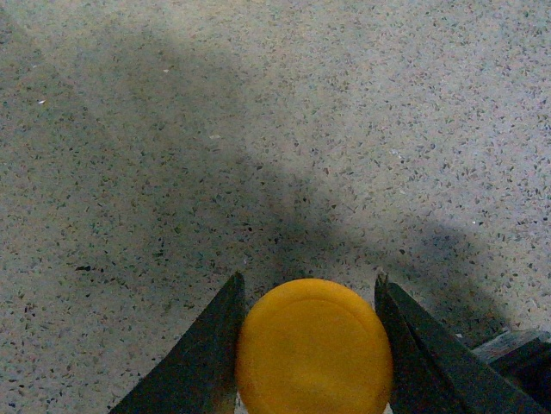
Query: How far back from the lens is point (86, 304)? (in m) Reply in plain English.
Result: Relative to the camera, point (86, 304) sits at a depth of 0.156 m.
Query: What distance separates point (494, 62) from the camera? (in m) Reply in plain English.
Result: Seen from the camera, point (494, 62) lies at a depth of 0.206 m.
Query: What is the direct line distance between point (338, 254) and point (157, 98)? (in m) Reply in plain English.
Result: Point (338, 254) and point (157, 98) sit about 0.137 m from each other.
